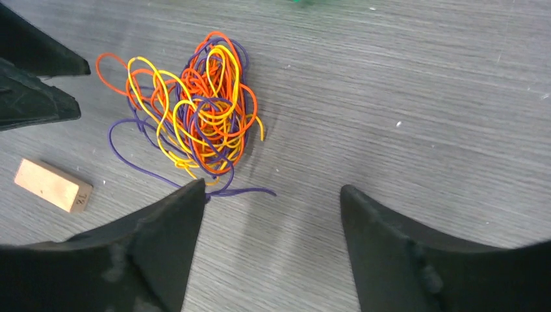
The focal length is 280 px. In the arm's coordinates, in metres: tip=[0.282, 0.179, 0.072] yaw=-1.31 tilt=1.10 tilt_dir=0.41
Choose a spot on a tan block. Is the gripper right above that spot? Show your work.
Tan block: pixel (51, 183)
Spot straight below the gripper: (294, 195)
Offset right in the picture ≈ -0.218 m
Offset up in the picture ≈ 0.010 m
Picture right, in the arm's axes = (cos(yaw), sin(yaw)) = (cos(-1.31), sin(-1.31)) = (0.258, -0.966)
Picture up, in the arm's axes = (-sin(yaw), cos(yaw)) = (0.966, 0.258)
Move = offset right × picture right + offset up × picture up = -0.218 × (0.258, -0.966) + 0.010 × (0.966, 0.258) = (-0.047, 0.213) m
New position = tip + move = (0.282, 0.179) + (-0.047, 0.213) = (0.235, 0.392) m
Length of the move = √((-0.047)² + 0.213²) = 0.218 m
Lined up (within 0.02 m)? 0.218 ≥ 0.02, so no
